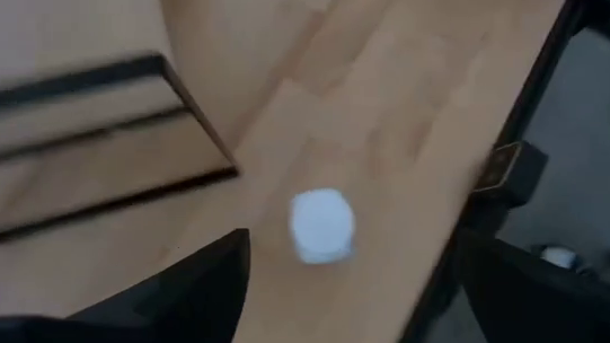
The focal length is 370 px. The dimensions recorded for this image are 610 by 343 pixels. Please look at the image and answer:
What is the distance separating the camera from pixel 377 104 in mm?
337

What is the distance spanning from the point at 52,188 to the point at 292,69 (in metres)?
0.23

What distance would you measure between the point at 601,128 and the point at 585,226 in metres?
0.36

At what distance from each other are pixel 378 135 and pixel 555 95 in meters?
1.24

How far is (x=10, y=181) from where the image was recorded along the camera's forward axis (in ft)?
1.04

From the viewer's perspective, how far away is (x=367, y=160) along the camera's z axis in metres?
0.33

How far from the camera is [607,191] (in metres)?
1.16

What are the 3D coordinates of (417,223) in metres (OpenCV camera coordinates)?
(0.099, 0.046, 0.313)

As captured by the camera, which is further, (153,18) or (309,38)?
(309,38)

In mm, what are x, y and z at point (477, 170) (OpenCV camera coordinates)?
(158, -1, 324)

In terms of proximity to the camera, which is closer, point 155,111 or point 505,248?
point 505,248

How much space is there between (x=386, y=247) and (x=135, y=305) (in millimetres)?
269

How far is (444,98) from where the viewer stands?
339mm

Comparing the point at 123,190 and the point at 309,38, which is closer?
the point at 123,190

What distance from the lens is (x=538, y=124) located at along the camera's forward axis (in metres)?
1.21

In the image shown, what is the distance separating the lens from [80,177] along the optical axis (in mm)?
318

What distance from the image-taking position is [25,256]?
0.990ft

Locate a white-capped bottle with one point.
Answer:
(321, 226)
